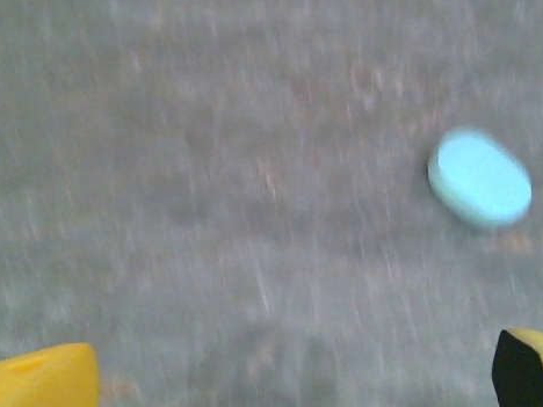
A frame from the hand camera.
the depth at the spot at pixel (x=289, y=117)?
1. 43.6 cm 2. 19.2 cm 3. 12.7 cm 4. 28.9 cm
4

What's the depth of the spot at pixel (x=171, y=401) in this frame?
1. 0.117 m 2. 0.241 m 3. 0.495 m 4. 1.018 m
2

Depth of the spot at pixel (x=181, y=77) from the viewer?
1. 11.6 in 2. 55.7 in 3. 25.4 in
1

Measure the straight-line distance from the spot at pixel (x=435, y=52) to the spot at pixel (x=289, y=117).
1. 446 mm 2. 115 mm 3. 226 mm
2

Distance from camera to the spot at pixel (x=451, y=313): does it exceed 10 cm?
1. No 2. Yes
2

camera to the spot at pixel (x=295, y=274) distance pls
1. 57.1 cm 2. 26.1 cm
2

